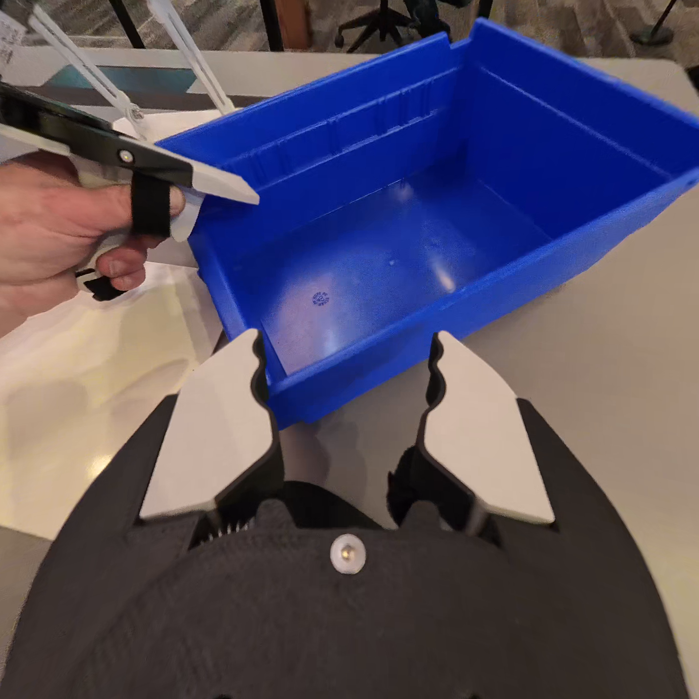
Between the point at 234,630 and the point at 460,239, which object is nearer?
the point at 234,630

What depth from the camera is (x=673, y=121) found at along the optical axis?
0.549 ft

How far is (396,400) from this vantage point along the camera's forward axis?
0.715 ft

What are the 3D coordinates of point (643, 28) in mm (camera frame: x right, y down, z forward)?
(2031, -2219, 2026)

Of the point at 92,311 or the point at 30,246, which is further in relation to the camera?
the point at 92,311

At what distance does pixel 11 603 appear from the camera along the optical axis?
0.176 meters

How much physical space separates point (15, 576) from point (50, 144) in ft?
0.840

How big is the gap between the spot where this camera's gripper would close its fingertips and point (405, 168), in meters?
0.246

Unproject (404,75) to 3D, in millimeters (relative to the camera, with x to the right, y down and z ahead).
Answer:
(46, -226, 243)

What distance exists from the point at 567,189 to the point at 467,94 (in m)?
0.131

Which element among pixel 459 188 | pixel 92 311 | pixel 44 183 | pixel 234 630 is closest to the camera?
pixel 234 630

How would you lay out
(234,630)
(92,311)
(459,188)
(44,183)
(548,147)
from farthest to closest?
(459,188), (92,311), (548,147), (44,183), (234,630)

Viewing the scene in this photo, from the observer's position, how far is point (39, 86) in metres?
0.471

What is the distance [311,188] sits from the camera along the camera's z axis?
0.273 metres

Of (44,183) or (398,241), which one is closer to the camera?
(44,183)

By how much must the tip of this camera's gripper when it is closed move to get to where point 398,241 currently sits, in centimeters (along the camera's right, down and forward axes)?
(4.7, -9.3, 13.2)

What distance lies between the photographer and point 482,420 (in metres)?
0.082

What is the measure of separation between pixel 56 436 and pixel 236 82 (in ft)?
1.704

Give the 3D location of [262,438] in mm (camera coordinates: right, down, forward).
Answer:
(-22, 22, 74)

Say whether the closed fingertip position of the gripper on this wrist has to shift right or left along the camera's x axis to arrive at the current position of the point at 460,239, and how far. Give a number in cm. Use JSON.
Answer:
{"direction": "right", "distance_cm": 10.3}

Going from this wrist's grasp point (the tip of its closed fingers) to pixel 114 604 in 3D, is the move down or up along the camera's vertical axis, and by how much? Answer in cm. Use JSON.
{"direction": "down", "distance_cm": 4.8}

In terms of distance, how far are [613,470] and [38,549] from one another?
0.373 metres

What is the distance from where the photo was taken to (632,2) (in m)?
2.212

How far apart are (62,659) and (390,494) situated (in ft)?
0.559

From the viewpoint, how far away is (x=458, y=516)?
67 millimetres

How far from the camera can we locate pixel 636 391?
0.211 meters

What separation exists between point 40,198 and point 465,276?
28.9 cm
